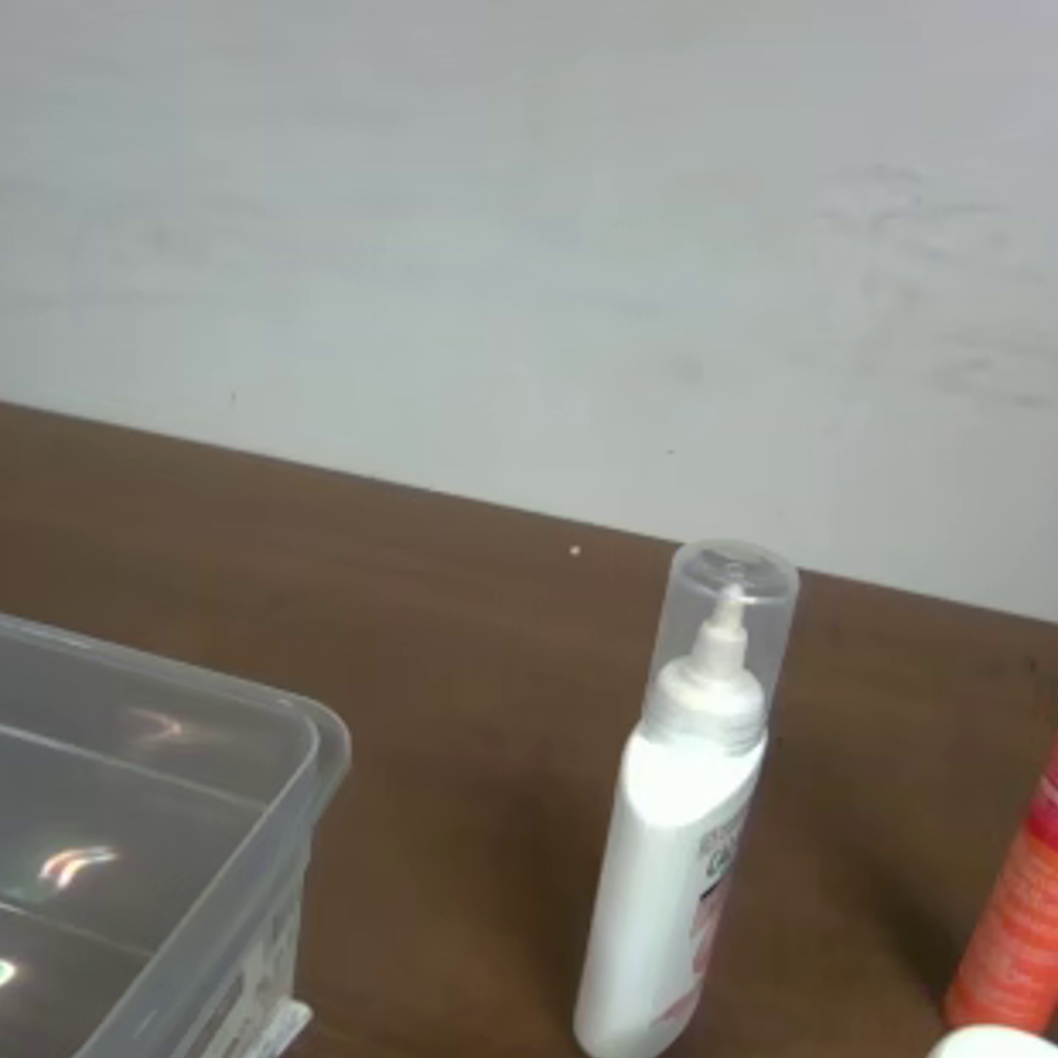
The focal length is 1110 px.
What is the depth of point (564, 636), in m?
0.522
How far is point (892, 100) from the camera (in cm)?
51.2
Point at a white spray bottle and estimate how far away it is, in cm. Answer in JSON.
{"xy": [694, 752], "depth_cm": 26.7}
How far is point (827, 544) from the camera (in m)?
0.607
